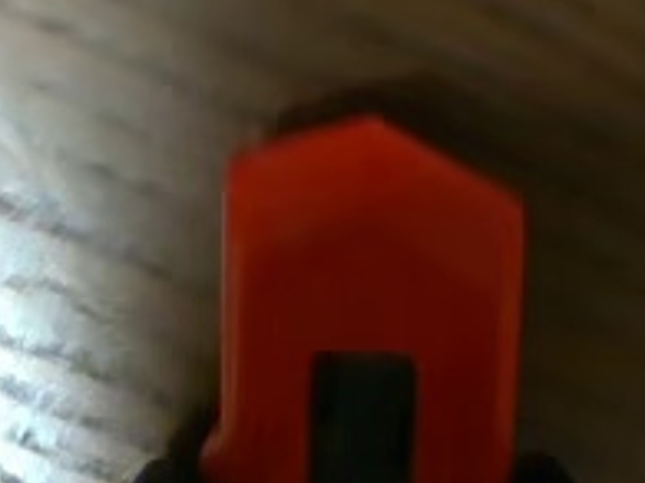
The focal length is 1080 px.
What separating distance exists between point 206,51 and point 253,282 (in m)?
0.021

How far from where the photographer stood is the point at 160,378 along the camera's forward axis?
0.099 meters

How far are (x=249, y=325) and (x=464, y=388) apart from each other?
0.69 inches

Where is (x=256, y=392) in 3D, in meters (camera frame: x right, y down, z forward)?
(-0.005, 0.012, 0.085)

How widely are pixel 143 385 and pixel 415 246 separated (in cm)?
3.1

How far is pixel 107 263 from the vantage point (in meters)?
0.096

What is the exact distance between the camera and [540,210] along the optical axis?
0.096 m

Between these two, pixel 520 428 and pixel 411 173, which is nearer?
pixel 411 173

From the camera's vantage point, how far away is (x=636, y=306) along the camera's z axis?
0.325 feet

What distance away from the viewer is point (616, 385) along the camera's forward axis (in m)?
0.101

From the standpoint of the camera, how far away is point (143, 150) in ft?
0.304

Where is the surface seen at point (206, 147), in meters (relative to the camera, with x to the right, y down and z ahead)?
(-0.010, -0.008, 0.093)

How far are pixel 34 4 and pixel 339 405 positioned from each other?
0.041 meters

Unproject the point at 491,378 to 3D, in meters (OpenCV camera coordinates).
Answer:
(0.013, 0.011, 0.085)

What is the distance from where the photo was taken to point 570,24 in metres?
0.091

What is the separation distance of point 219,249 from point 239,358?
1.4 cm

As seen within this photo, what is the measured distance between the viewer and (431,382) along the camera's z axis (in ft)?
0.280

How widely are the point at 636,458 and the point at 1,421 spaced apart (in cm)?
5.9

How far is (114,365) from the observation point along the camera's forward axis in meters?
0.098
